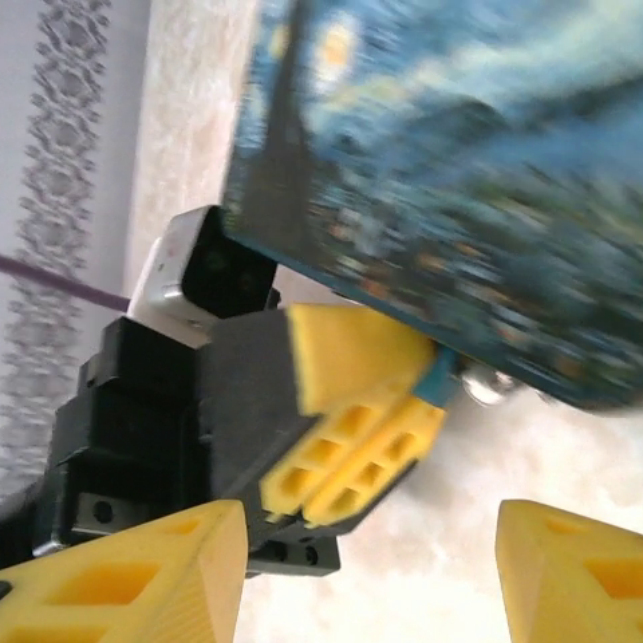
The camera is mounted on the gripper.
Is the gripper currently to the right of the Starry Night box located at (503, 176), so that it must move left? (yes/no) no
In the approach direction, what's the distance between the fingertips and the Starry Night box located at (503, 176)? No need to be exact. about 3 centimeters
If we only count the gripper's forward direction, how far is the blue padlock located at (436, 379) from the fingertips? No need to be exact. about 5 centimeters
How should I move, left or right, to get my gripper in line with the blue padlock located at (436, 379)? right
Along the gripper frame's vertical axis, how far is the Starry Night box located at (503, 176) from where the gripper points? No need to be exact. 5 centimeters up
